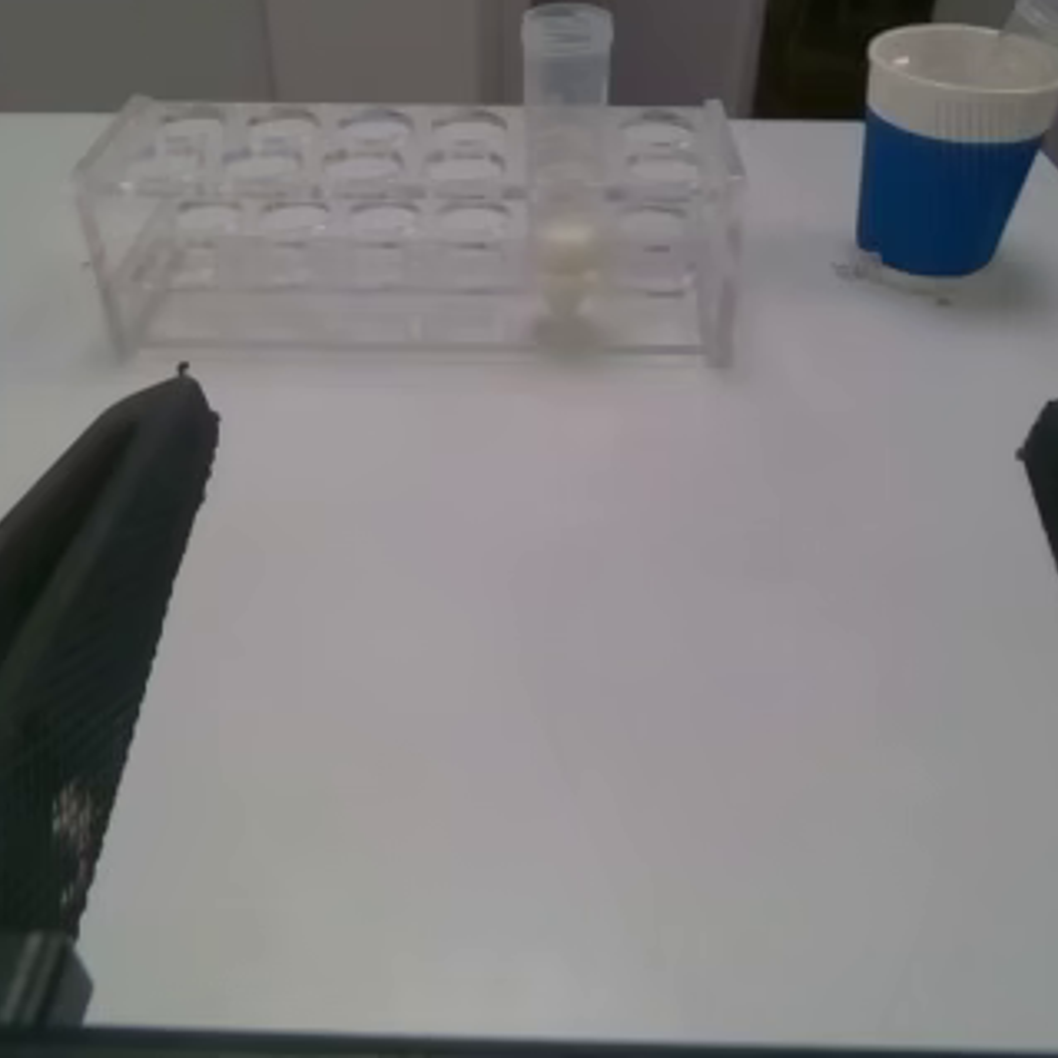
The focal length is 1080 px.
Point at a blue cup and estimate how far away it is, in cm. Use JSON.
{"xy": [923, 213], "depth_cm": 43.7}
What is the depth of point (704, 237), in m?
0.392
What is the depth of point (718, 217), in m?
0.386
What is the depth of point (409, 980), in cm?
23.4
